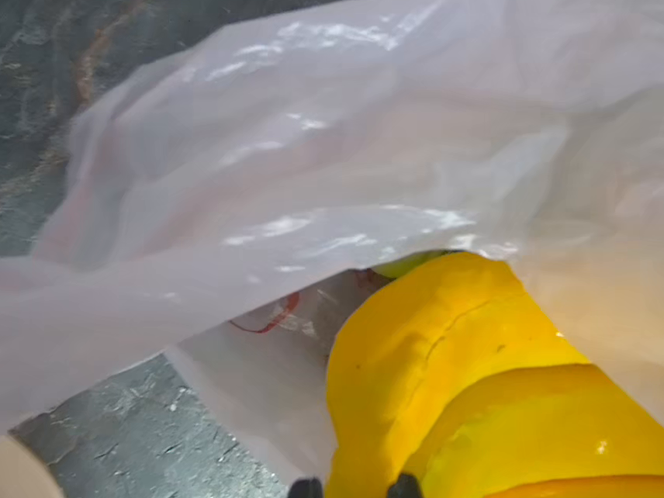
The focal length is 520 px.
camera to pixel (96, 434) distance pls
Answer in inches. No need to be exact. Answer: About 10 inches
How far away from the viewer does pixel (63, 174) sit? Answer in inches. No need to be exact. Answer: About 10 inches
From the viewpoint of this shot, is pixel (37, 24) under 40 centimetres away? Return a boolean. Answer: True
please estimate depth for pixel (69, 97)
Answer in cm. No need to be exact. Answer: About 24 centimetres
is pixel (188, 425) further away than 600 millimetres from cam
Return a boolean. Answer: False
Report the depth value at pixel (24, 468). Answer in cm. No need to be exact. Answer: About 19 centimetres
